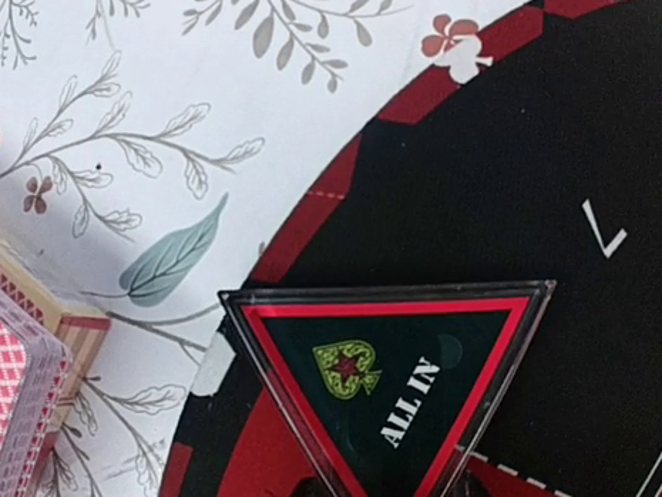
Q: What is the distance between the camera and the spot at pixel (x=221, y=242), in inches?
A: 4.5 inches
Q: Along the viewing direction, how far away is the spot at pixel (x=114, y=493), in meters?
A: 0.105 meters
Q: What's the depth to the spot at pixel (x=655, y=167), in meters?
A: 0.101 meters
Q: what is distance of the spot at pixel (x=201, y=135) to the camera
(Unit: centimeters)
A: 12.0 centimeters
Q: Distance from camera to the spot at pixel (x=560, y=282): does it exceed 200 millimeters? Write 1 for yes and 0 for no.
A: 0
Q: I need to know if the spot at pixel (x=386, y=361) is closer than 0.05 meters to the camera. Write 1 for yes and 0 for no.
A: 0
